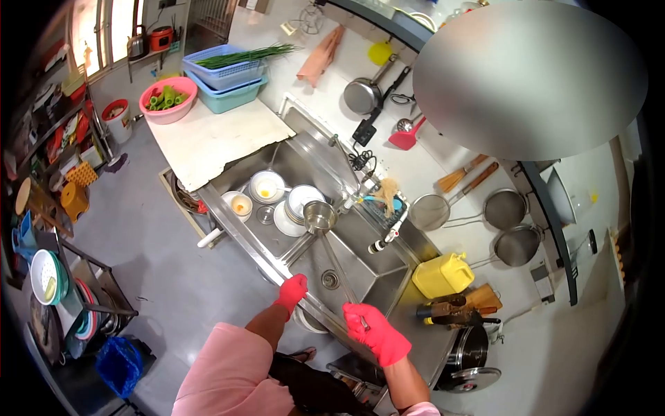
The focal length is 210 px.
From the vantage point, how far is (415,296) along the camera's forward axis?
0.941 metres

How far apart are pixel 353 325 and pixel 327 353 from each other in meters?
1.264

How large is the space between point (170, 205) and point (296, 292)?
4.325ft

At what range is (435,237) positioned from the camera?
3.467 feet

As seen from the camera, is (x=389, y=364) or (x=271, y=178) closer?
(x=389, y=364)

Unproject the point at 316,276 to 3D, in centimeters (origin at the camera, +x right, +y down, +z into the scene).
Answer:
(-3.7, 36.2, 111.4)

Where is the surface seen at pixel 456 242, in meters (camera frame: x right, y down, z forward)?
(0.741, 0.185, 1.016)

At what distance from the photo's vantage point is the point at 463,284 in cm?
77.9

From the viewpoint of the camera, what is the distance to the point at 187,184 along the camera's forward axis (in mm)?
731

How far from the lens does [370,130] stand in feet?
2.793

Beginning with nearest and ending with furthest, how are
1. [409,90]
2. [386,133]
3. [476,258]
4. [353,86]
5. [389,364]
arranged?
1. [389,364]
2. [409,90]
3. [353,86]
4. [386,133]
5. [476,258]

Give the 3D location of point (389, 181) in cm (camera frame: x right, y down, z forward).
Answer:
(29.3, -12.4, 91.1)

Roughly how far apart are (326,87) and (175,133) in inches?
30.19

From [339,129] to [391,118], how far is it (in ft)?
0.906

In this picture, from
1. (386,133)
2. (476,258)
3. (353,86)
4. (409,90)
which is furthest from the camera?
(476,258)

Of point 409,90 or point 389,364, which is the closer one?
point 389,364

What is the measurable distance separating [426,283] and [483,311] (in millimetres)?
358

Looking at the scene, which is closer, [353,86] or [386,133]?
[353,86]

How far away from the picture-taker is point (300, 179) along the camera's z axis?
1186 millimetres

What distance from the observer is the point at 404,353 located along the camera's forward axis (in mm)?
356

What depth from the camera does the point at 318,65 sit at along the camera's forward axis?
2.332 ft

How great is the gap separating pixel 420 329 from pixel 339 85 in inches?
48.91

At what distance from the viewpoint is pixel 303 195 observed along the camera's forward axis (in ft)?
3.450
